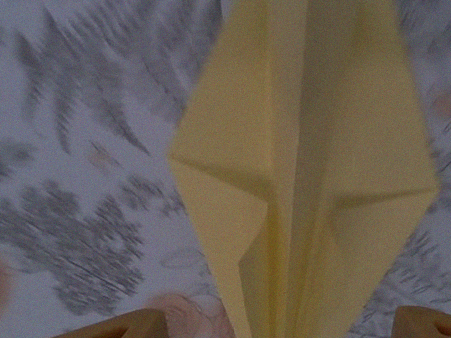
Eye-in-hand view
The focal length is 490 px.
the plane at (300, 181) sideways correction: Right by 0.9 centimeters
